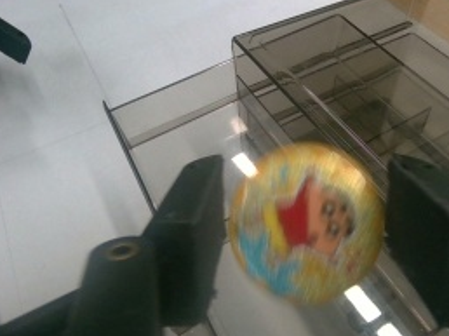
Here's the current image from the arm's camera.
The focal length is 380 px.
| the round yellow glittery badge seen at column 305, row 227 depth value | 9 cm |
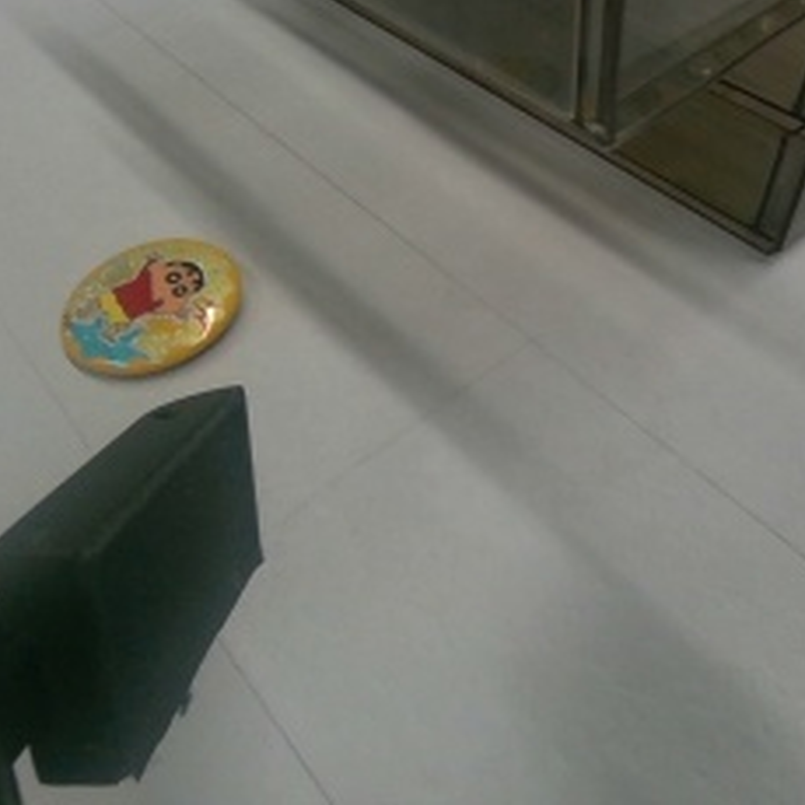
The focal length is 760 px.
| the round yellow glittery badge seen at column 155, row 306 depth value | 18 cm |
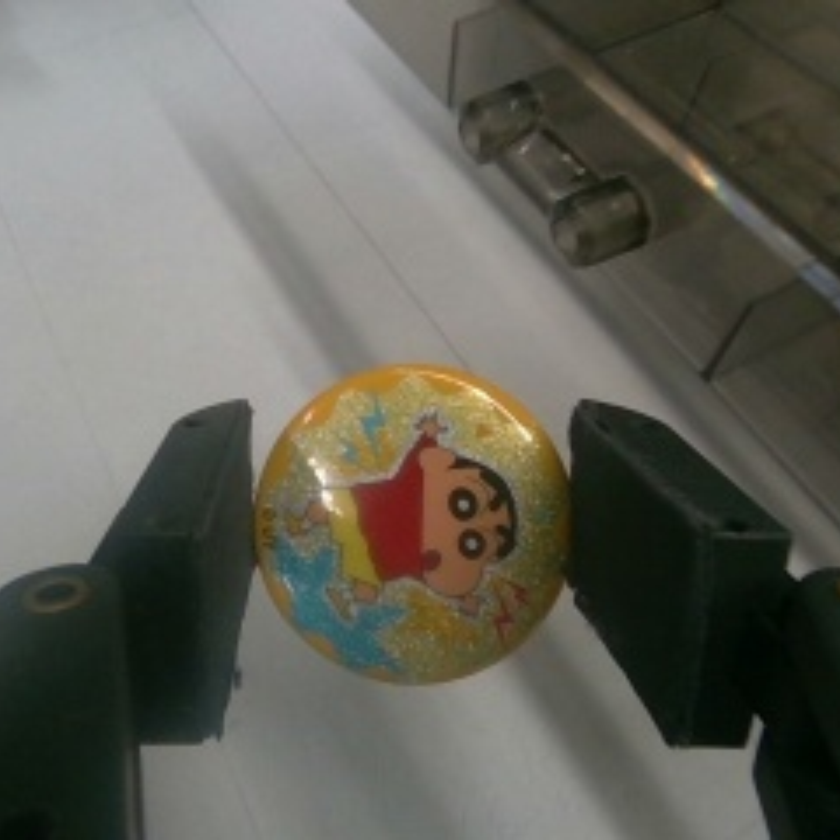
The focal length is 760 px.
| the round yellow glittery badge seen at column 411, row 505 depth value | 9 cm |
